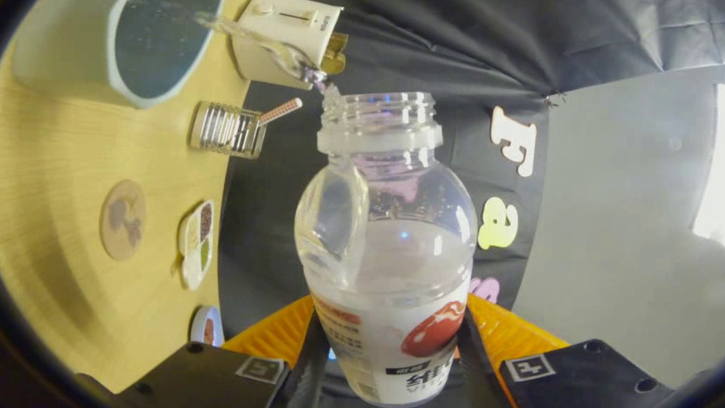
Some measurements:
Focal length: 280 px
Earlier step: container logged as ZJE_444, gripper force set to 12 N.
farther from camera: the point at <425, 168> than the point at <253, 295>? Write 1 for yes and 0 for no.
0
Please tell me the depth of the point at <547, 106> as seen from the camera. [cm] A rough figure will do. Answer in a sentence.
The estimated depth of the point at <547, 106> from the camera is 128 cm.
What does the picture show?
A gripper with orange fingers holds an open plastic bottle as liquid streams between its mouth and a container, beside a wooden table with various items.
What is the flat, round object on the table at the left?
A brown coaster-like disc
Looking at this photo, what's the depth of the point at <386, 247>? [cm] A rough figure will do. Answer in a sentence.
The image puts the point at <386, 247> at a depth of 8 cm.
Is the point at <251, 205> more than 50 cm from where the picture was taken? Write 1 for yes and 0 for no.
1
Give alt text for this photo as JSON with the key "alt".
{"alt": "A gripper holding an open clear plastic bottle near a wooden table"}
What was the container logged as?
ZJE_444
